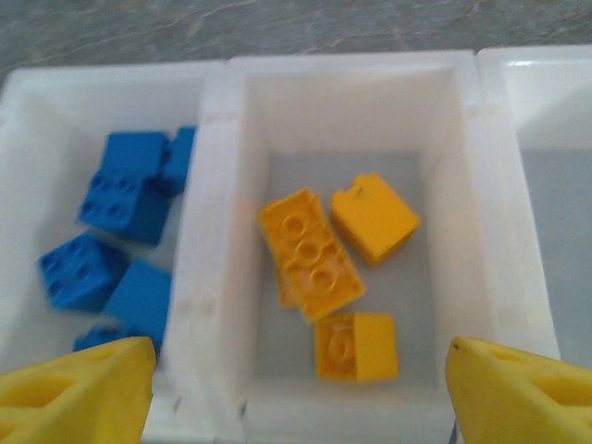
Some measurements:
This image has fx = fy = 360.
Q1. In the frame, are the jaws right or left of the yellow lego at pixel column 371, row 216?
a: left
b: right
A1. a

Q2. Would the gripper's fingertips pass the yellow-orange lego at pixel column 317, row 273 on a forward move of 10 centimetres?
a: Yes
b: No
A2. a

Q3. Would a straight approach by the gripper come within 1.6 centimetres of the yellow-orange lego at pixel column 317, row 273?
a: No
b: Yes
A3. a

